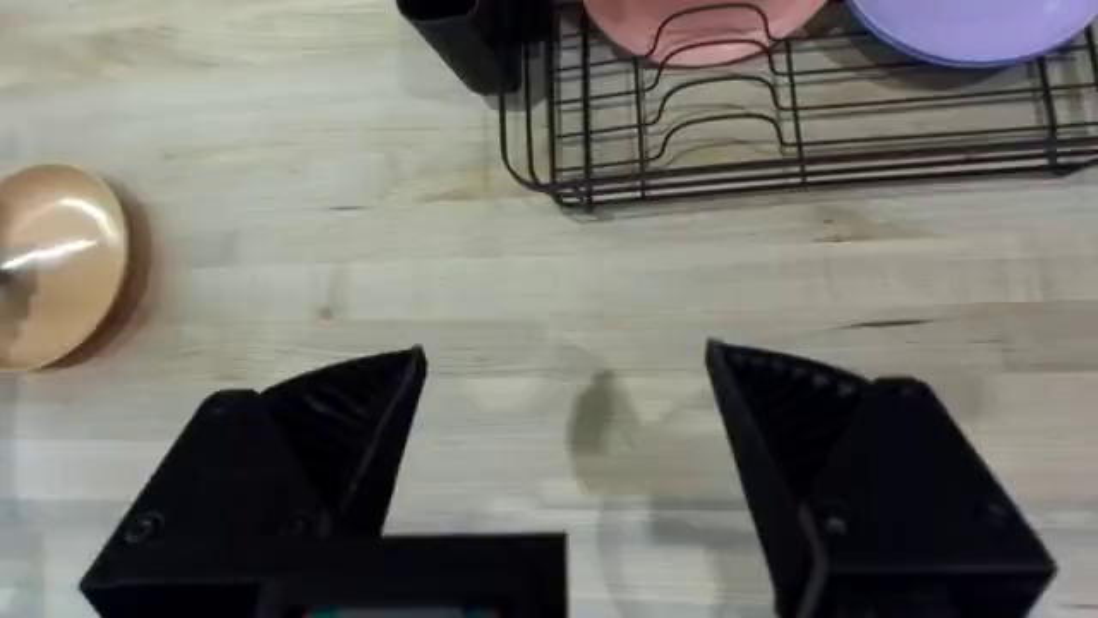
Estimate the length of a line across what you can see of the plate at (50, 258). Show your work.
Physical span ~ 16.3 cm
Opposite edges: (65, 165), (65, 356)
Span in pixels = 356 - 165 = 191 px
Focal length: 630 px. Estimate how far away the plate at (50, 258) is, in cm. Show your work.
Depth = focal length * physical span / span in pixels = 630 * 16.3 / 191 = 53.8 cm
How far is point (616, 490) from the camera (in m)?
0.427
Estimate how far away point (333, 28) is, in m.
0.536
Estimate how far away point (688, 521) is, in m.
0.415
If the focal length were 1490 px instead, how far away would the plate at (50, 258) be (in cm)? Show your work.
Depth = focal length * physical span / span in pixels = 1490 * 16.3 / 191 = 127.2 cm
